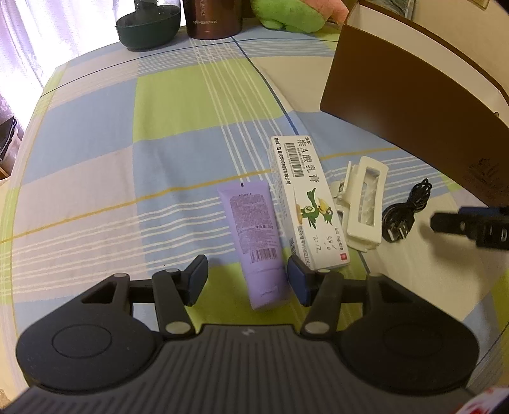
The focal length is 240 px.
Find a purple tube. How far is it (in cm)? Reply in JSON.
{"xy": [254, 242], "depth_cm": 16.6}
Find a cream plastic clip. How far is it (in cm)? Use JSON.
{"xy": [362, 203], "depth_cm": 18.3}
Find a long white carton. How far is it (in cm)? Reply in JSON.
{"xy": [307, 203], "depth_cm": 17.9}
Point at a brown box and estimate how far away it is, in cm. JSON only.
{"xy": [414, 105], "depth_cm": 19.1}
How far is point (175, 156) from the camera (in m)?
0.224
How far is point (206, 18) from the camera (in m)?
0.315
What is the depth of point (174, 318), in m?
0.066
